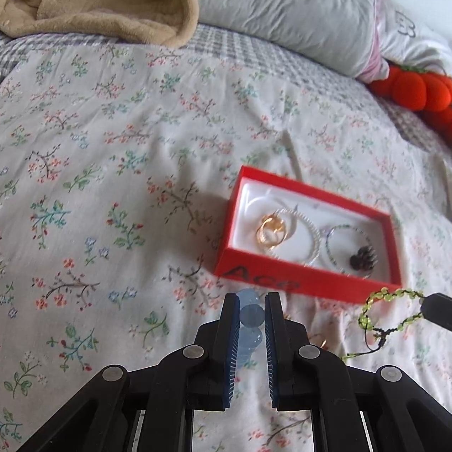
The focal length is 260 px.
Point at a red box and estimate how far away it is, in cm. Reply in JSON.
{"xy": [261, 269], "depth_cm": 21.8}
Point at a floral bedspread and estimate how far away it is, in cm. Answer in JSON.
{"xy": [107, 157], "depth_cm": 25.7}
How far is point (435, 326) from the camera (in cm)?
29.3
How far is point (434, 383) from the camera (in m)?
0.238
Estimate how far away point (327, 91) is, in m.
0.493
